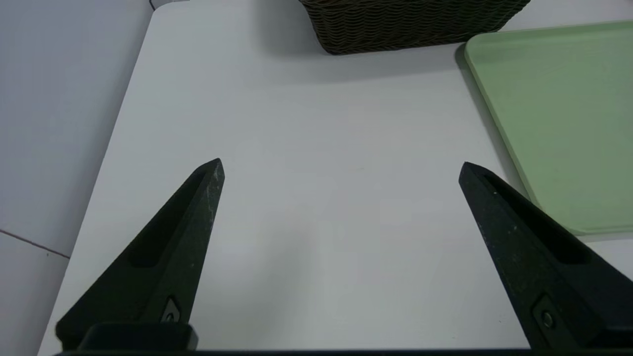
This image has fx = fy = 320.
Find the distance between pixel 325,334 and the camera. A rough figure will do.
0.24 metres
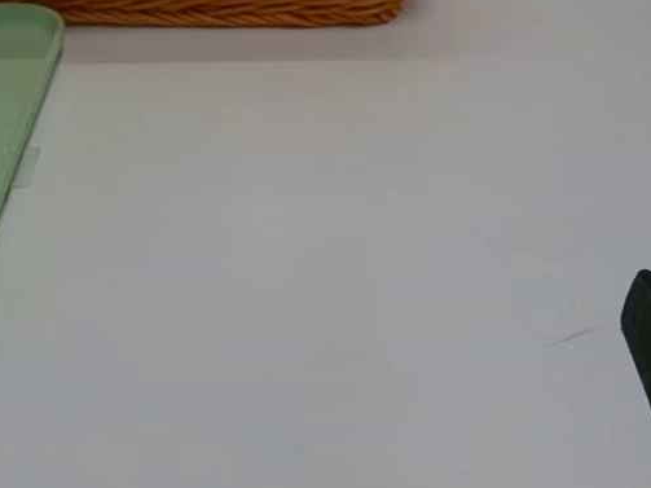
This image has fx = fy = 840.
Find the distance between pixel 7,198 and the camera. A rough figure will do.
0.33 metres
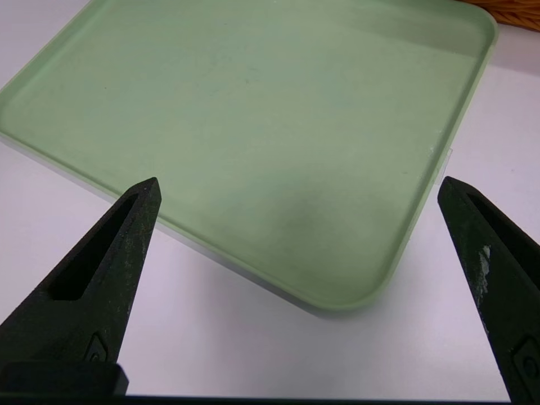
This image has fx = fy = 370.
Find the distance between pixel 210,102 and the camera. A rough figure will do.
0.31 metres
